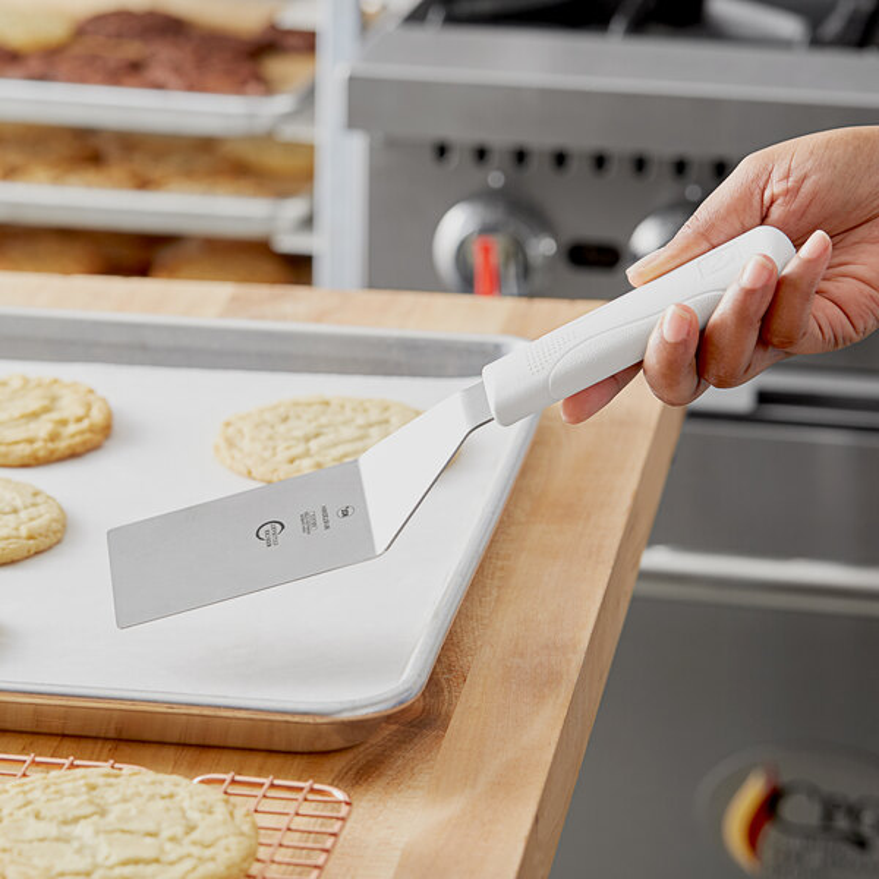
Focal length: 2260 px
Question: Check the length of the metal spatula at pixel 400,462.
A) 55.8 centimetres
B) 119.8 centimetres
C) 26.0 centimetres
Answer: C

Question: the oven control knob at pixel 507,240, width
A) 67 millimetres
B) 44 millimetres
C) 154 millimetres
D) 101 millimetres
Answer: A

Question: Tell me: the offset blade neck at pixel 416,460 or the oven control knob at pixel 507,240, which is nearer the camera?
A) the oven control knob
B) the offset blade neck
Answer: B

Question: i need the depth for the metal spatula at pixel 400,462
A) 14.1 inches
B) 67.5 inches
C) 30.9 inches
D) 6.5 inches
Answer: C

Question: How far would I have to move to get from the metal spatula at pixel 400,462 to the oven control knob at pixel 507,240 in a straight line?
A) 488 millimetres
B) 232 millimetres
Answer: A

